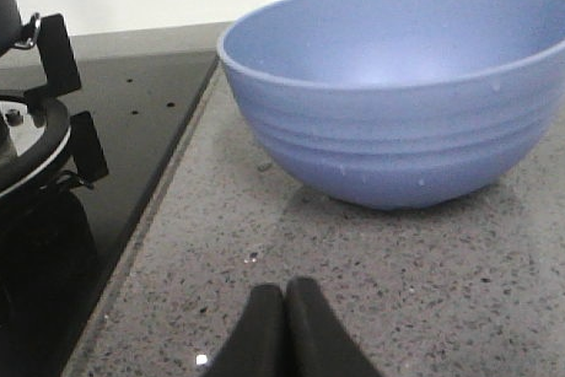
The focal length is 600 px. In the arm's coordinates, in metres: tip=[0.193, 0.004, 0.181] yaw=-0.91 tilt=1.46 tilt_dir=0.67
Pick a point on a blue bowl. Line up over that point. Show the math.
Blue bowl: pixel (407, 87)
Going straight down, the gripper lands: below the picture
Error right in the picture ≈ 0.040 m
Error up in the picture ≈ 0.089 m
Picture right, in the arm's axes = (cos(yaw), sin(yaw)) = (cos(-0.91), sin(-0.91)) = (0.614, -0.790)
Picture up, in the arm's axes = (-sin(yaw), cos(yaw)) = (0.790, 0.614)
Move = error right × picture right + error up × picture up = 0.040 × (0.614, -0.790) + 0.089 × (0.790, 0.614) = (0.095, 0.023) m
New position = tip + move = (0.193, 0.004) + (0.095, 0.023) = (0.288, 0.027) m
Distance to move = √(0.095² + 0.023²) = 0.098 m
Lined up to begin with (within 0.02 m)? 0.098 ≥ 0.02, so no
